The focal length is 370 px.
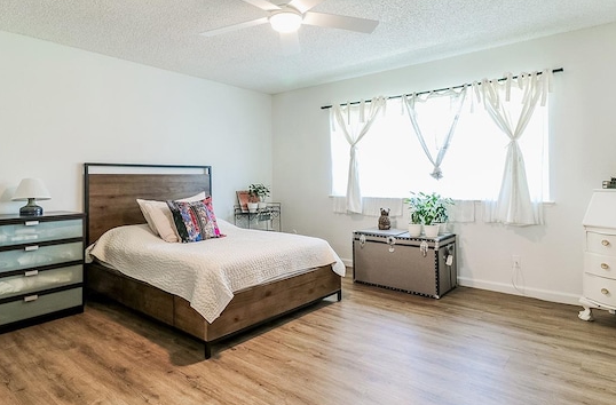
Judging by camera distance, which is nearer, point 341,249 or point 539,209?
point 539,209

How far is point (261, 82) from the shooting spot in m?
5.04

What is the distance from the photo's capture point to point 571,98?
3.51 metres

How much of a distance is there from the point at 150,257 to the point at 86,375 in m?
0.95

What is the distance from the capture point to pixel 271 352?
8.42ft

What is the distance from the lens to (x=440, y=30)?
11.0ft

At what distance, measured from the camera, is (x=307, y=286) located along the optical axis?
330cm

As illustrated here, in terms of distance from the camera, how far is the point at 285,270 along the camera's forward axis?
3.06 meters

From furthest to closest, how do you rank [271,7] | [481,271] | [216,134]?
[216,134] > [481,271] > [271,7]

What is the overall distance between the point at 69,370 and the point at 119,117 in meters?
2.65

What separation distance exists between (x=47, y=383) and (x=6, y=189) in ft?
6.36

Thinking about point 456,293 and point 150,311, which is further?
point 456,293

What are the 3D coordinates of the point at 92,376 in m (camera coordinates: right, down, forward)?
(-1.31, 1.06, 2.19)

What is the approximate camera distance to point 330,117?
5.07 metres

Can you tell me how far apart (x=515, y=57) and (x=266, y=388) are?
12.4 feet

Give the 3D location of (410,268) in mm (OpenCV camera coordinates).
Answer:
(1057, 683, 3902)

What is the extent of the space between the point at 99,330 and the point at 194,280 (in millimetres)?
1068

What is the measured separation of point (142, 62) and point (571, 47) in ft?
14.0

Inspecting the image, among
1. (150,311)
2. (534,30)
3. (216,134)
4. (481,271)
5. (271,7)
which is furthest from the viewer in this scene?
(216,134)

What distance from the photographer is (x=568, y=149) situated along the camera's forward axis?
3546mm

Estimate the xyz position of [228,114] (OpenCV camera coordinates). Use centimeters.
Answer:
(-112, -122, 511)

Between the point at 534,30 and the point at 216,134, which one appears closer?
the point at 534,30

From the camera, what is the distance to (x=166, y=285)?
2.72 meters
